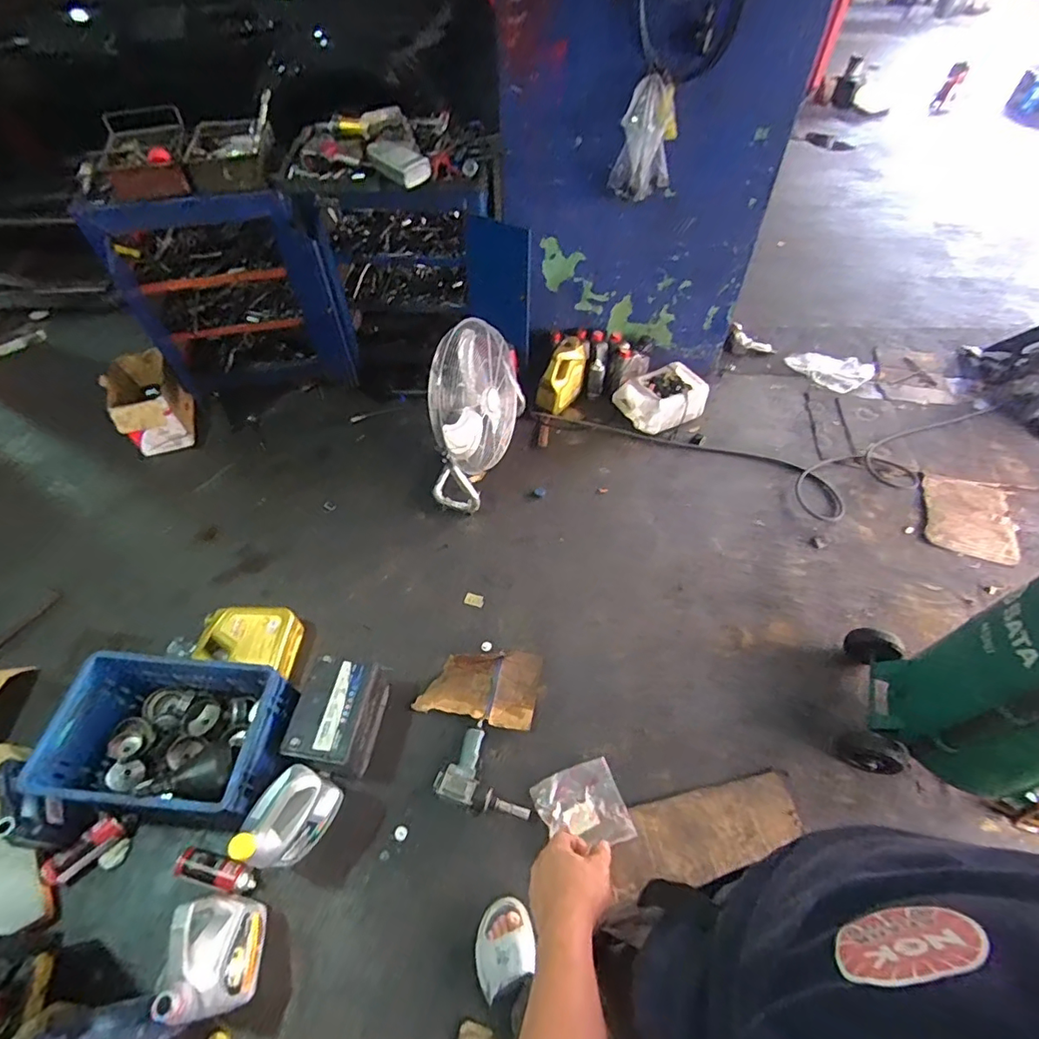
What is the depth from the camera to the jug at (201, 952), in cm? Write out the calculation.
Edges: (209, 895), (209, 1019)
Actual size parallel to the image plane ~ 25.1 cm
Size in pixels = 1019 - 895 = 124 px
Focal length ~ 530 px
Distance from the camera = focal length * actual size / size in pixels = 530 * 25.1 / 124 = 107.3 cm
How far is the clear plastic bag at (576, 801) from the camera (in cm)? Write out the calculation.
Edges: (575, 765), (611, 846)
Actual size parallel to the image plane ~ 23.1 cm
Size in pixels = sqrt((611 - 575)**2 + (846 - 765)**2) = 89 px
Distance from the camera = focal length * actual size / size in pixels = 530 * 23.1 / 89 = 137.6 cm
